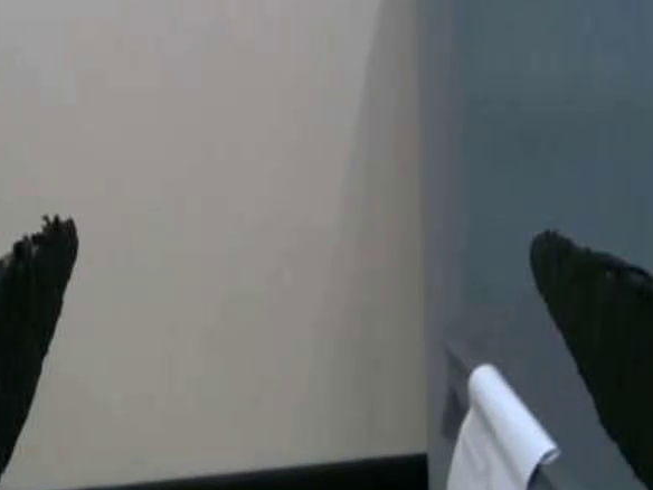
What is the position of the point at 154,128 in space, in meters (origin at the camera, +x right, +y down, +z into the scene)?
(-0.200, -0.102, 0.612)

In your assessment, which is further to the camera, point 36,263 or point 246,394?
point 246,394

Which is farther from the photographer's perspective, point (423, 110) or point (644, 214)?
point (423, 110)

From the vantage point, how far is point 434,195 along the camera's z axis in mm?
556

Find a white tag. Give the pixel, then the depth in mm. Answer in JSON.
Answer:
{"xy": [501, 464], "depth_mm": 294}

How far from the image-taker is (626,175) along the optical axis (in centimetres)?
47.1

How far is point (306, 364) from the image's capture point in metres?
0.688

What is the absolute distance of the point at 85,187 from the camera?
61.8cm

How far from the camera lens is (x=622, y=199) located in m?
0.473

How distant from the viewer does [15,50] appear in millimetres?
580

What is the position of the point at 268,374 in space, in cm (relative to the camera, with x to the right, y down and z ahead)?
(-7.5, 12.3, 68.6)

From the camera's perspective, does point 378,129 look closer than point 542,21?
No

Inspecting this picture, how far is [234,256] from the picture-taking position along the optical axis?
0.652 meters

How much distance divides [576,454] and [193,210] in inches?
18.45

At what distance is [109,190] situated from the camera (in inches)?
24.46

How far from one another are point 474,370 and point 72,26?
0.509m

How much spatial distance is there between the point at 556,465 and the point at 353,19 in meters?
0.440

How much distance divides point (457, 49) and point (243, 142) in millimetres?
259
